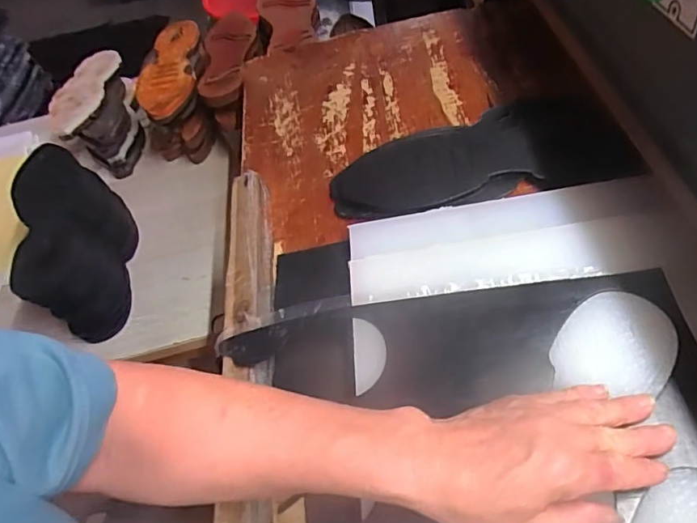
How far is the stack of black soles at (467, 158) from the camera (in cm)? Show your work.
Edge pixels: (329, 187), (626, 135)
Actual size: about 33.9 cm
Size in pixels = sqrt((626 - 329)^2 + (187 - 135)^2) = 302 px
Focal length: about 510 px
Distance from the camera = focal length * actual size / size in pixels = 510 * 33.9 / 302 = 57.2 cm
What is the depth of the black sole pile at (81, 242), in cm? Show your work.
Edge pixels: (75, 158), (72, 334)
Actual size: about 26.2 cm
Size in pixels = sqrt((75 - 72)^2 + (334 - 158)^2) = 176 px
Distance from the camera = focal length * actual size / size in pixels = 510 * 26.2 / 176 = 75.9 cm
